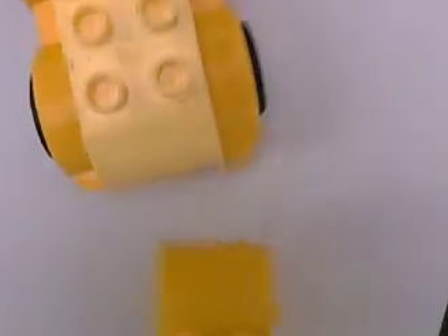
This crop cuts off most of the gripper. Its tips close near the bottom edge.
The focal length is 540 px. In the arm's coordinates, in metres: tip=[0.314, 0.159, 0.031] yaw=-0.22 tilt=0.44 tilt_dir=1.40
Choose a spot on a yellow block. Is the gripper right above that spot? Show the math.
Yellow block: at (217, 303)
Where the gripper would land: (184, 252)
Error right in the image ~ 0.010 m
Error up in the image ~ -0.011 m
Image right, in the arm's axes = (cos(yaw), sin(yaw)) = (cos(-0.22), sin(-0.22)) = (0.976, -0.218)
Image up, in the arm's axes = (-sin(yaw), cos(yaw)) = (0.218, 0.976)
Move = error right * image right + error up * image up = 0.010 * (0.976, -0.218) + (-0.011) * (0.218, 0.976) = (0.007, -0.013) m
Target = tip + move = (0.314, 0.159) + (0.007, -0.013) = (0.321, 0.146) m
Distance to move = sqrt(0.007**2 + (-0.013)**2) = 0.015 m
Lined up (within 0.02 m)? 0.015 < 0.02, so yes
